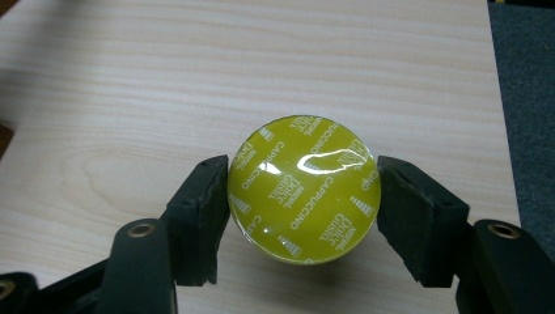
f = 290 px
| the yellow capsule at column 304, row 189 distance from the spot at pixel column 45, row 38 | 20.3 cm |
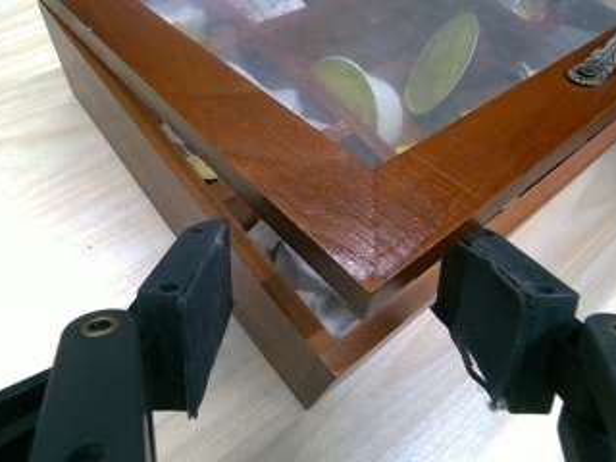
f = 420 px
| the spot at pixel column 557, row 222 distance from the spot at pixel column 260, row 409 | 17.2 cm |
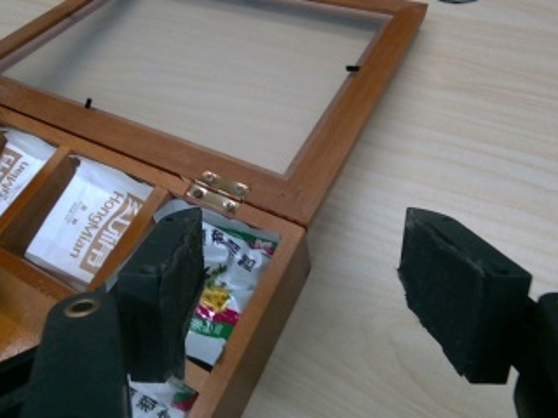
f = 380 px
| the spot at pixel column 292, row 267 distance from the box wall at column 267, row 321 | 2.3 cm |
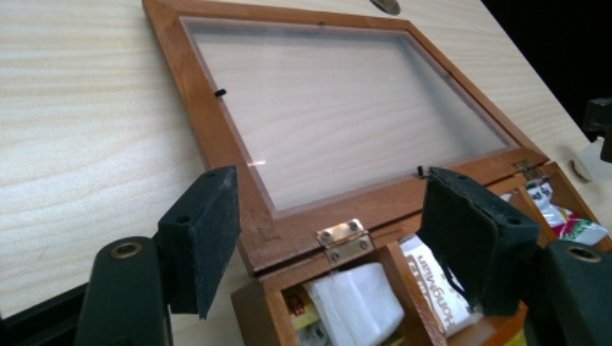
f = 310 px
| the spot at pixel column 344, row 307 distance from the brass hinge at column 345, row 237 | 2.9 cm |
